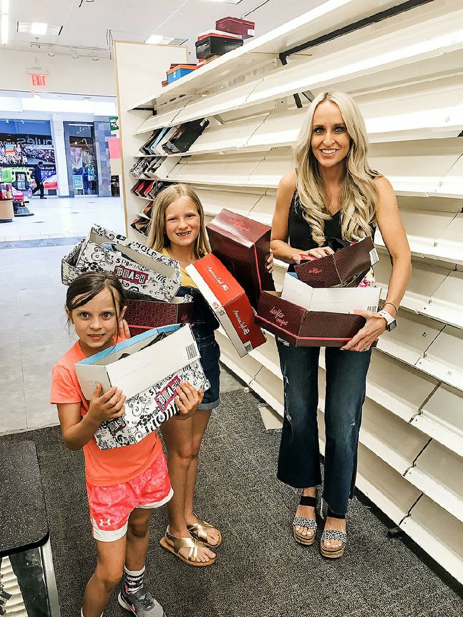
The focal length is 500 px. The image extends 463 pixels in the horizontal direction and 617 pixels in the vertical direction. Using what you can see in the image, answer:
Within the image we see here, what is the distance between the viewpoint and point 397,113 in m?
1.83

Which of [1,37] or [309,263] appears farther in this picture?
[1,37]

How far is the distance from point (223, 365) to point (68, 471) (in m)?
1.59

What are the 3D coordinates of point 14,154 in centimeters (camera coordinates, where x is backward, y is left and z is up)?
(-2108, 921, 656)

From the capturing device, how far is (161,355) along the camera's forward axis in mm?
1279

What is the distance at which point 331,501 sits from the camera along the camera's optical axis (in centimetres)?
191

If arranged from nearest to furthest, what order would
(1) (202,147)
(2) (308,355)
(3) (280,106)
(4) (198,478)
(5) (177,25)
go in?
(2) (308,355) < (4) (198,478) < (3) (280,106) < (1) (202,147) < (5) (177,25)

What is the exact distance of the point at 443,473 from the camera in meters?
1.85

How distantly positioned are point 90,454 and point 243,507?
1.05 meters

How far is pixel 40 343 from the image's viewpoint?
4.20 meters

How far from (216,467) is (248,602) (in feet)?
2.65

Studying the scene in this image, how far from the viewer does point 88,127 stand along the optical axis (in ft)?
69.7

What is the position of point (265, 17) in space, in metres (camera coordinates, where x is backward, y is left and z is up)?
(-8.41, -0.58, 4.94)

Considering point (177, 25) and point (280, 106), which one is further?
point (177, 25)

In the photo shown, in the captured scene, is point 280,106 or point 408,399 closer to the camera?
point 408,399

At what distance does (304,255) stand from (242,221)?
239 millimetres

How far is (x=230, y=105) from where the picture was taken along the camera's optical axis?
2.92 metres

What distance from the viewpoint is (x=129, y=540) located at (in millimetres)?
1523

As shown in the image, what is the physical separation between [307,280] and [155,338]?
1.73 ft

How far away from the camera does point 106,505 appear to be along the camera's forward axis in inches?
52.6

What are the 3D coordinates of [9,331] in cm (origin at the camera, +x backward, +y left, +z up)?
(-449, 201, -21)

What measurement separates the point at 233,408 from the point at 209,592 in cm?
136

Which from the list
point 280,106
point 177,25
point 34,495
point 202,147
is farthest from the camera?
point 177,25
